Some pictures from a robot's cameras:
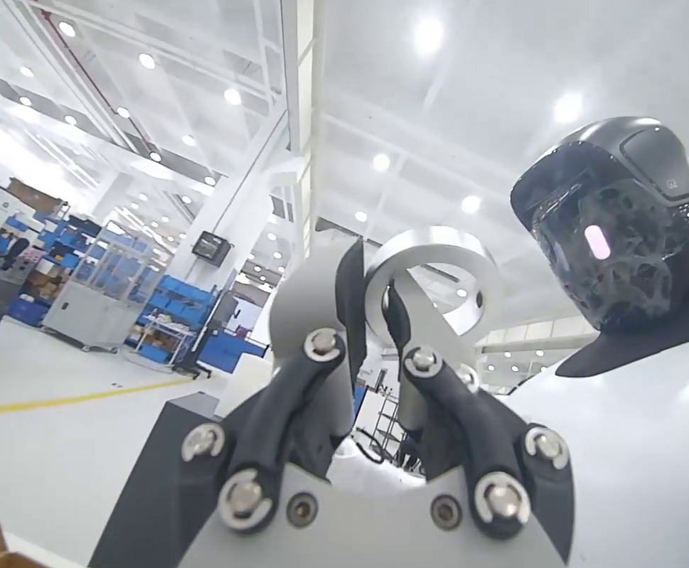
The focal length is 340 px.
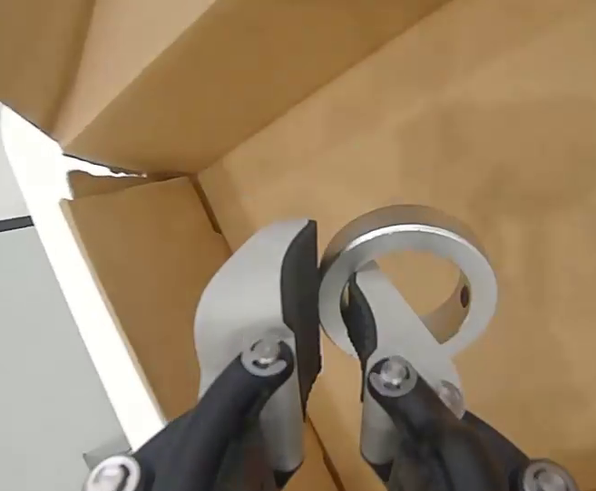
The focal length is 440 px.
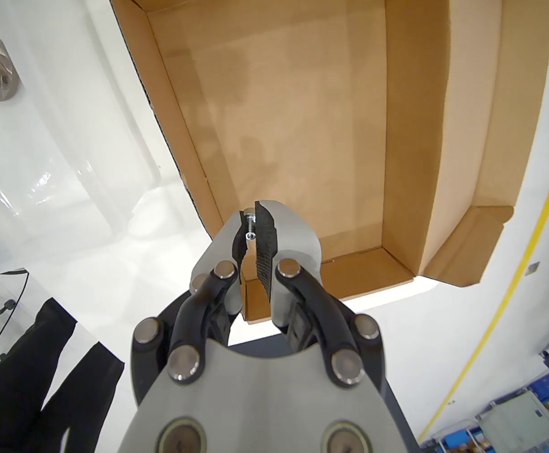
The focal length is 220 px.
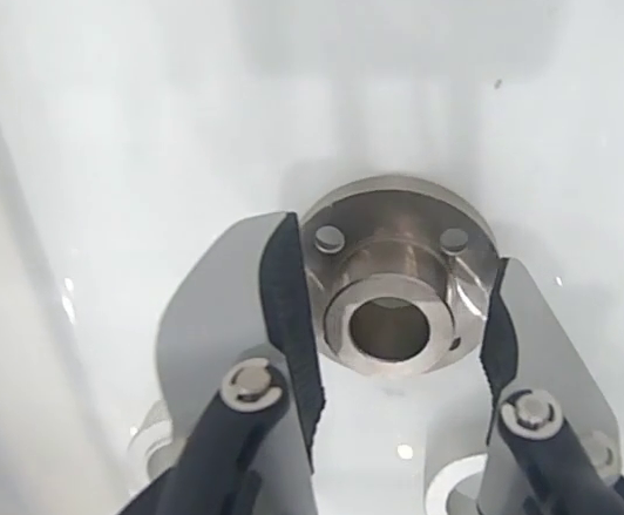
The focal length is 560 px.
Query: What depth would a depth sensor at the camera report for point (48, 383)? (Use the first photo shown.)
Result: Somewhere near 3.54 m.
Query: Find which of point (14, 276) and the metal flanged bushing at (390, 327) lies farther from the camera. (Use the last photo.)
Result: I think point (14, 276).
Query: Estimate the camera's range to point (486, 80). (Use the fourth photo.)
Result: Around 0.12 m.
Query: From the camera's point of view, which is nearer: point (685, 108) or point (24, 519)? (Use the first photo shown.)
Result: Point (24, 519) sits closer.
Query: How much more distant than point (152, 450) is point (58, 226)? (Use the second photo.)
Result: Point (58, 226) is 0.25 m farther back.
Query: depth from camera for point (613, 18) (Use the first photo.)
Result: 2.59 m from the camera.
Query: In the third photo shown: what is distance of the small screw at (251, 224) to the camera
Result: The small screw at (251, 224) sits about 0.13 m away.
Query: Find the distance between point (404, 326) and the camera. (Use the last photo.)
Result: 0.13 m, roughly.
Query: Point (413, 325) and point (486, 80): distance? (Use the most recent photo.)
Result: My estimate is 0.06 m.
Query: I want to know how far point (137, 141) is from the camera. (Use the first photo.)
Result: Maybe 6.87 m.
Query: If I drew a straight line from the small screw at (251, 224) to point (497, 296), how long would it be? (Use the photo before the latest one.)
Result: About 2.71 m, straight-line.
